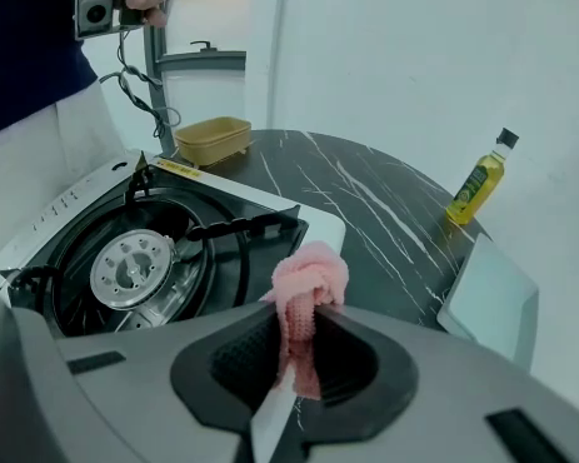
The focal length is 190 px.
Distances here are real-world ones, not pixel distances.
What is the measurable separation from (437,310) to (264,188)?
326 mm

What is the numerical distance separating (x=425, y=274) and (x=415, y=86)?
70.8 cm

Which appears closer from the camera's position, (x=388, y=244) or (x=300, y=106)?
(x=388, y=244)

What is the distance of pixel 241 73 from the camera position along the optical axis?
83.3 centimetres

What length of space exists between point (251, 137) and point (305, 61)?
17.36 inches

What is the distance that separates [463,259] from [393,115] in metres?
0.628

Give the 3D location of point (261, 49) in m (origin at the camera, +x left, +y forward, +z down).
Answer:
(0.123, 0.546, -0.705)

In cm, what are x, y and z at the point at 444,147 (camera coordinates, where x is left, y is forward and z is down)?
(-63.6, 58.4, -33.5)

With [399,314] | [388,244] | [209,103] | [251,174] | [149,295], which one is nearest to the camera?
[149,295]

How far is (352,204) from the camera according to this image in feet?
1.060

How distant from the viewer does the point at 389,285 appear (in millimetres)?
223

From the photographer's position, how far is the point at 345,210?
31.0cm

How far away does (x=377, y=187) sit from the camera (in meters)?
0.370

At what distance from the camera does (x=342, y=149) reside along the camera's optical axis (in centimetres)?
47.7

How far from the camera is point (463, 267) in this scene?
0.220m

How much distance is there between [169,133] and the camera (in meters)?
1.278

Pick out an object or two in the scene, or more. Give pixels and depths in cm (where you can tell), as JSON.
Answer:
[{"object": "silver round burner", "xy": [131, 267], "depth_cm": 13.0}, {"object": "pale blue tray", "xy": [489, 288]}, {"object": "black pan support", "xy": [238, 229], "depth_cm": 13.9}, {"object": "yellow oil bottle", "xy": [478, 184], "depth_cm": 25.1}, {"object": "cloth", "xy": [310, 278], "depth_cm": 9.4}, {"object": "tan container", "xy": [214, 139], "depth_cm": 33.2}]

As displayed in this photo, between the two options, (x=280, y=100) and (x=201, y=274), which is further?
(x=280, y=100)
